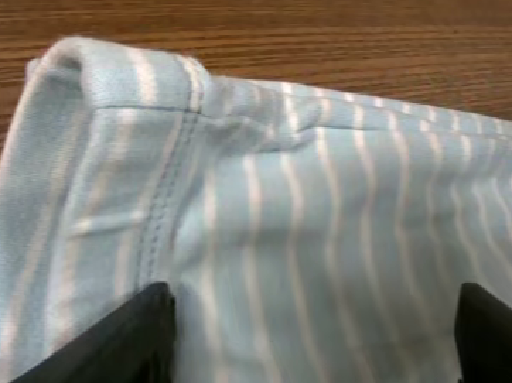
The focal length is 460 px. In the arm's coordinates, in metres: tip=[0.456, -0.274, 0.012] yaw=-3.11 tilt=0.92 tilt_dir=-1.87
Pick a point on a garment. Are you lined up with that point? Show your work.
Garment: at (313, 204)
Where the gripper would land if it went straight down: (281, 311)
Gap right in the image: about 0.006 m
Gap up in the image: about 0.027 m
Image right, in the arm's axes = (cos(yaw), sin(yaw)) = (cos(-3.11), sin(-3.11)) = (-1.000, -0.032)
Image up, in the arm's axes = (-sin(yaw), cos(yaw)) = (0.032, -1.000)
Move = gap right * image right + gap up * image up = 0.006 * (-1.000, -0.032) + 0.027 * (0.032, -1.000) = (-0.005, -0.027) m
New position = tip + move = (0.456, -0.274) + (-0.005, -0.027) = (0.451, -0.301) m
Length of the move = sqrt((-0.005)^2 + (-0.027)^2) = 0.027 m
Lined up (within 0.02 m)? 0.027 >= 0.02, so no
